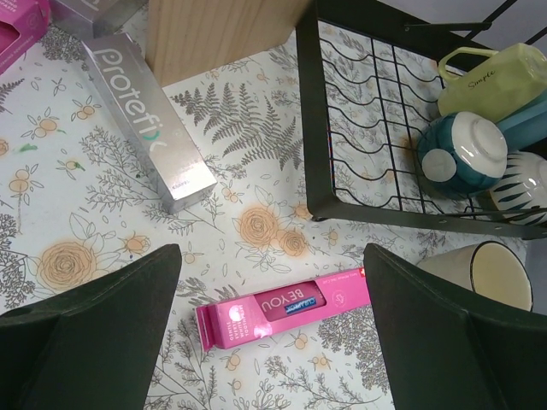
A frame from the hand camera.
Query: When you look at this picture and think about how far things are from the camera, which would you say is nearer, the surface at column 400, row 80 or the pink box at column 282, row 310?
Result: The pink box at column 282, row 310.
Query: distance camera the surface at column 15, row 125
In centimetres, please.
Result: 28.6 cm.
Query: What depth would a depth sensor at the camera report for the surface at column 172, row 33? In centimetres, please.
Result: 28.7 cm.
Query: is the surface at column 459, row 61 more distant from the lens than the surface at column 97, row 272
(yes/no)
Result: Yes.
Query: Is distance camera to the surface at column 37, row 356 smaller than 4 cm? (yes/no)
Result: No.
